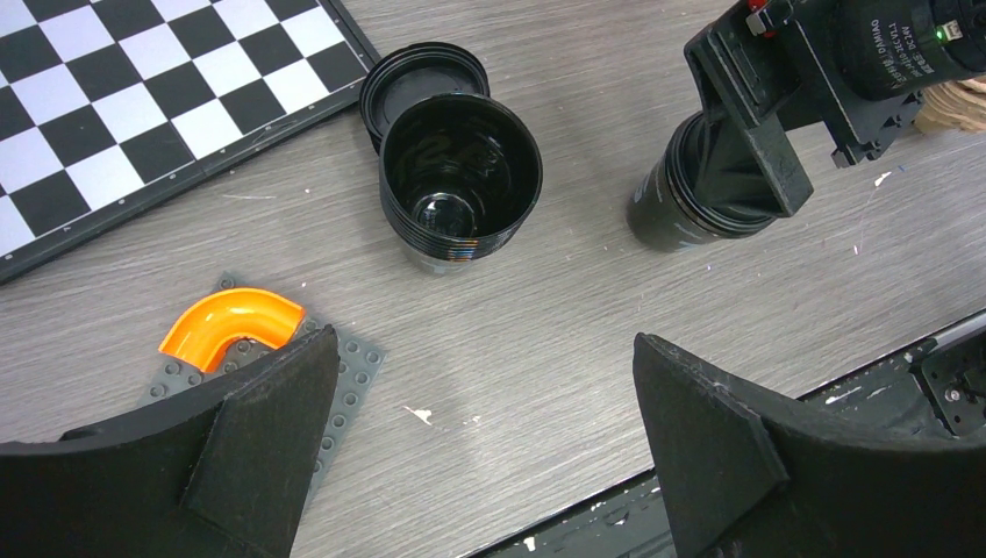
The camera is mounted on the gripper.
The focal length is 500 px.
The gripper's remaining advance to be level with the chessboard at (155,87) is 25.2 centimeters.
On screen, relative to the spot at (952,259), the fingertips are lower.
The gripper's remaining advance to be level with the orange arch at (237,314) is 11.0 centimeters.
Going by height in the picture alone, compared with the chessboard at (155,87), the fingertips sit lower.
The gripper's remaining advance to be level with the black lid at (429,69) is 28.0 centimeters.
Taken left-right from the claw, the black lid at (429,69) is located 4.5 centimeters left.
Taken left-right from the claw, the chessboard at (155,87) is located 23.9 centimeters left.
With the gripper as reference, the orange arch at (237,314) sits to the left.
